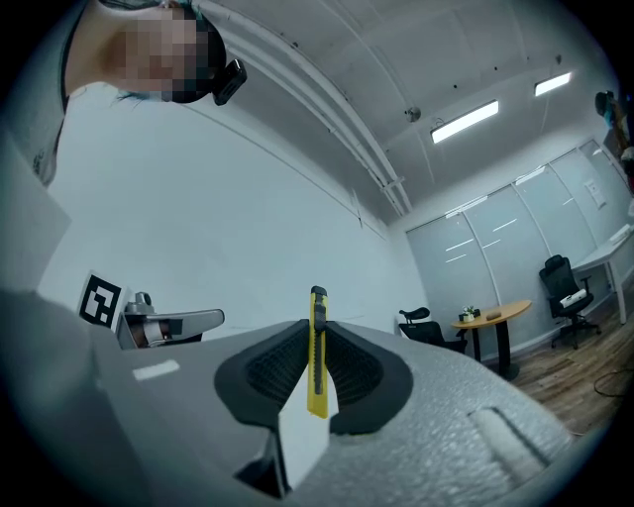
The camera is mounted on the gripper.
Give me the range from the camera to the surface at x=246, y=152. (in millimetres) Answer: In this image, the depth of the surface at x=246, y=152 is roughly 766 mm.
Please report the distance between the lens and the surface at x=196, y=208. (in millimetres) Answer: The surface at x=196, y=208 is at a depth of 484 mm.
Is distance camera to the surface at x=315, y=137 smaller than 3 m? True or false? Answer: true
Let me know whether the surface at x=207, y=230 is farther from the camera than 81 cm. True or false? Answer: false
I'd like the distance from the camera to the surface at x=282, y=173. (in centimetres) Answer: From the lens, the surface at x=282, y=173 is about 95.5 cm away.
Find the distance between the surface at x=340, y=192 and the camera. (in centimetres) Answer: The surface at x=340, y=192 has a depth from the camera of 159.9 cm.
